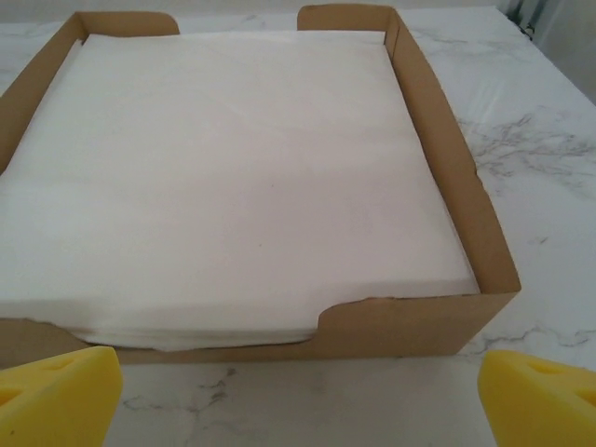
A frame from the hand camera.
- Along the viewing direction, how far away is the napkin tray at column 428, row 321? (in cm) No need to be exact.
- 13 centimetres
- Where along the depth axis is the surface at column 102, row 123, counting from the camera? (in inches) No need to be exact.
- 7 inches
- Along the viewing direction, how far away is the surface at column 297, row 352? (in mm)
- 144 millimetres
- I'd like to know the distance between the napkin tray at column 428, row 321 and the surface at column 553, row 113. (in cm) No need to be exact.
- 23 centimetres
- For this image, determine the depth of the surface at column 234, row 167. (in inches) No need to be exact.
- 7 inches
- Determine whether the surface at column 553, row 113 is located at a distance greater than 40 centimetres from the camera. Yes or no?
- no
